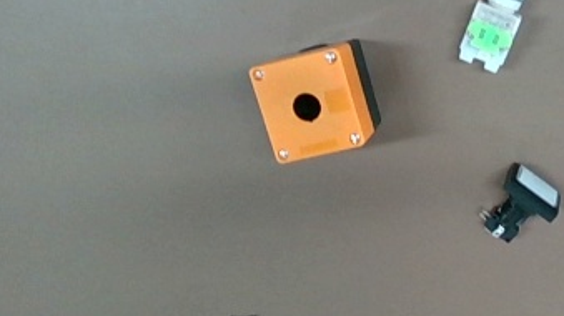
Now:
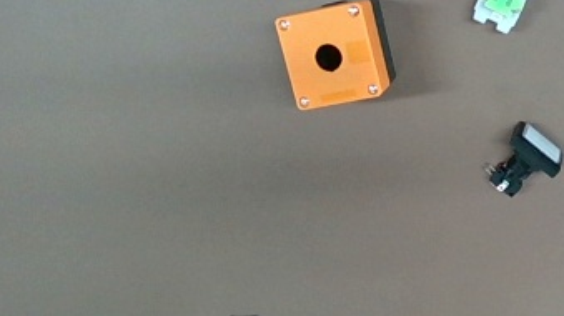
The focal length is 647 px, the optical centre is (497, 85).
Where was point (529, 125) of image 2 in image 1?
[524, 167]
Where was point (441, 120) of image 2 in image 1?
[431, 164]
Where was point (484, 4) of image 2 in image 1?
[470, 42]
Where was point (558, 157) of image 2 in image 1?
[555, 200]
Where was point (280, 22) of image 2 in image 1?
[254, 71]
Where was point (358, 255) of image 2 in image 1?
[350, 307]
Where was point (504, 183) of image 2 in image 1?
[500, 229]
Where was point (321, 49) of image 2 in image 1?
[299, 98]
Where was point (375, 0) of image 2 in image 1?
[355, 43]
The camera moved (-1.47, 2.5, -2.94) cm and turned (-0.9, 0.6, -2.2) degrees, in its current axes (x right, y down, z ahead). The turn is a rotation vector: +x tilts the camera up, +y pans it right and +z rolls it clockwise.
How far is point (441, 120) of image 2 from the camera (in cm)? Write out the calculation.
Same point in image 1: (431, 164)
Lens distortion: small
Without the rotation = (431, 164) rotated by (0.9, -0.6, 2.2) degrees = (421, 151)
Parallax in y = 151 - 120 = 31 px
Pixels from centre = 151 - 85 = 66 px
Depth = (focal length * move down - pixels from centre * move ahead) / parallax = (647 * 2.5 - 66 * (-2.94)) / 31 = (1617.5 - (-194.04)) / 31 = 1811.54 / 31 = 58.4 cm
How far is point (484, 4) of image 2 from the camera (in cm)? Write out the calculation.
Same point in image 1: (470, 42)
Lens distortion: small
Without the rotation = (470, 42) rotated by (0.9, -0.6, 2.2) degrees = (465, 31)
Parallax in y = 31 - 4 = 27 px
Pixels from centre = 31 - 85 = -54 px
Depth = (focal length * move down - pixels from centre * move ahead) / parallax = (647 * 2.5 - (-54) * (-2.94)) / 27 = (1617.5 - 158.76) / 27 = 1458.74 / 27 = 54.0 cm
